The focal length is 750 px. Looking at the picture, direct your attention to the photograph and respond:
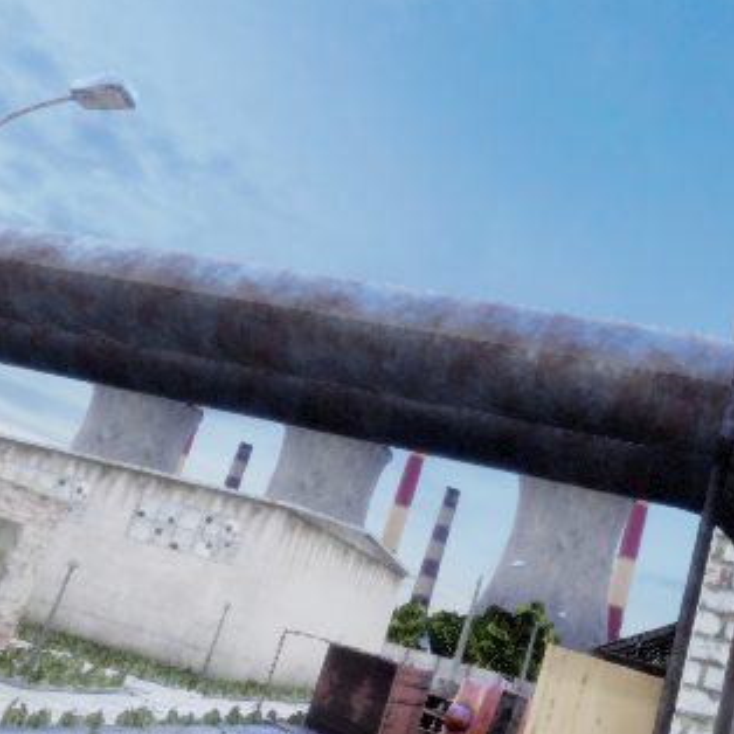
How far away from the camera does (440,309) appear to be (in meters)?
3.88

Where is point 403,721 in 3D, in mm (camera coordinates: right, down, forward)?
(966, 10047, 19996)

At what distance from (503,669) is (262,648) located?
33546mm

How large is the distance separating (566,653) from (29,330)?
912cm

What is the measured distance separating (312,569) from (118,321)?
32.8 m

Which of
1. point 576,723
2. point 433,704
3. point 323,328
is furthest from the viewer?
point 433,704

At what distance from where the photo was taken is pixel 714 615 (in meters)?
6.56

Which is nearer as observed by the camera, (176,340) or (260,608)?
(176,340)

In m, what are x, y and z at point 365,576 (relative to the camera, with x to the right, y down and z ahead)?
(0.00, 11.88, 41.50)

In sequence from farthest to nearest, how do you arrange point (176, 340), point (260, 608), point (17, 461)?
point (17, 461) > point (260, 608) > point (176, 340)

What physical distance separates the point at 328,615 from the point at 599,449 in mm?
36182

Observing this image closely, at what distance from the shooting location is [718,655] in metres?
6.38

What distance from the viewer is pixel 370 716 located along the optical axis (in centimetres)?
2259

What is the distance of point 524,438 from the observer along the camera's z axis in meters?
4.52

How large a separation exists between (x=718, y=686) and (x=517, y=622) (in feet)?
203

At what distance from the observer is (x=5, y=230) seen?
5.21 m

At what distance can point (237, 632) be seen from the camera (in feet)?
103

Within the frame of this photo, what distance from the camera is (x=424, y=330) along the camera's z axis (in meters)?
3.84

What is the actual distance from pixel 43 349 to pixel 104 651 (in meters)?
27.5

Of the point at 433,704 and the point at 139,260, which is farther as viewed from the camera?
the point at 433,704

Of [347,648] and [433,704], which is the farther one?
[433,704]

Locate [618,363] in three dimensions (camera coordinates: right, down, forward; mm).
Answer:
(1176, -13, 3398)

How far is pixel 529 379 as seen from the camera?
3590 mm
